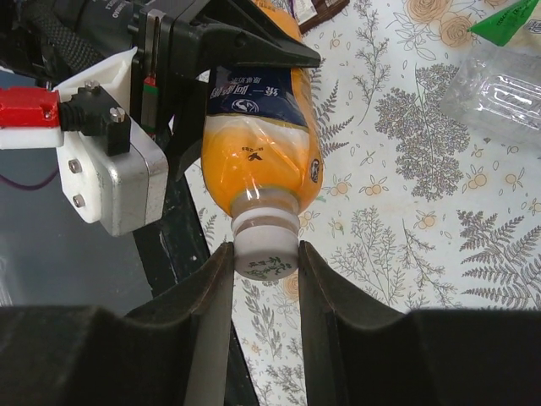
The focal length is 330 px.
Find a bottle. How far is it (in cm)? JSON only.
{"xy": [262, 165], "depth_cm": 15.3}
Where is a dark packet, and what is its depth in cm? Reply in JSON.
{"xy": [310, 12], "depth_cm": 34.9}
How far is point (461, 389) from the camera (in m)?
0.029
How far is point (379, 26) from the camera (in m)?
0.336
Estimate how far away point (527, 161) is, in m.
0.297
